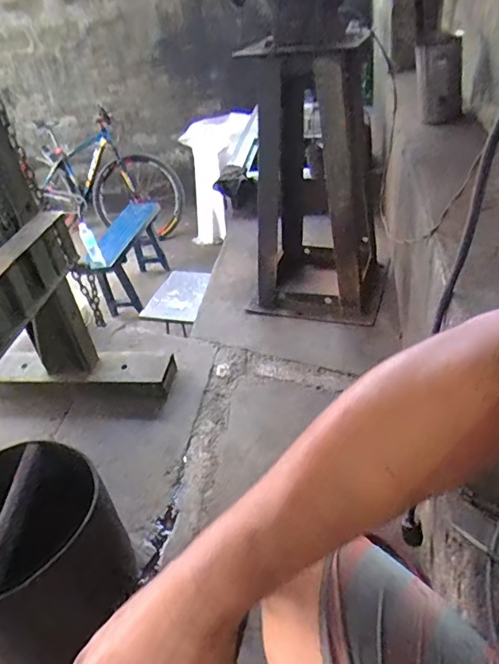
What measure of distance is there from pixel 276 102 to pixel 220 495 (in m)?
1.07

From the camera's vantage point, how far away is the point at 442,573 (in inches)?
31.34

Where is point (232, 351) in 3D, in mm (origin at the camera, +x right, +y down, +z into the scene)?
(-53, 61, 1497)

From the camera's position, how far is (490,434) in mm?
278

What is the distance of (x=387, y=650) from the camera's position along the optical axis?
436 millimetres

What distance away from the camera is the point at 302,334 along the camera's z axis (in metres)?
1.54

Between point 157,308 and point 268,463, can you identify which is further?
point 157,308

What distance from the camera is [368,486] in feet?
0.93

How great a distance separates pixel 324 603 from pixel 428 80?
1.31m

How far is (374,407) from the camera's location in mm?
293

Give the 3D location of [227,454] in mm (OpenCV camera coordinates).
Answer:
(-54, 297, 1191)

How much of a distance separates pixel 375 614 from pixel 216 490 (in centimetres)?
69.8

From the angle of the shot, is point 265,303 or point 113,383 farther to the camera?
point 265,303

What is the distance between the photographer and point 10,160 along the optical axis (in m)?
1.04

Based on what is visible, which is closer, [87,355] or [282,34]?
[282,34]

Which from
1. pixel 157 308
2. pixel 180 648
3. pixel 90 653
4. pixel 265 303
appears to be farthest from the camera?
pixel 157 308

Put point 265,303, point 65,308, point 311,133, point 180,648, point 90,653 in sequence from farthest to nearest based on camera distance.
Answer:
point 265,303 → point 311,133 → point 65,308 → point 90,653 → point 180,648

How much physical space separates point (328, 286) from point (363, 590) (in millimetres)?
1254

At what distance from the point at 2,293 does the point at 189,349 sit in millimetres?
651

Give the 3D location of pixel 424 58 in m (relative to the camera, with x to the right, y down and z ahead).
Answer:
(0.454, -0.709, 1.255)

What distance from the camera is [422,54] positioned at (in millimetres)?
1261

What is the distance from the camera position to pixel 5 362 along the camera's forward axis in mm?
1466

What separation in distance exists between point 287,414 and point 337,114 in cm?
80.7
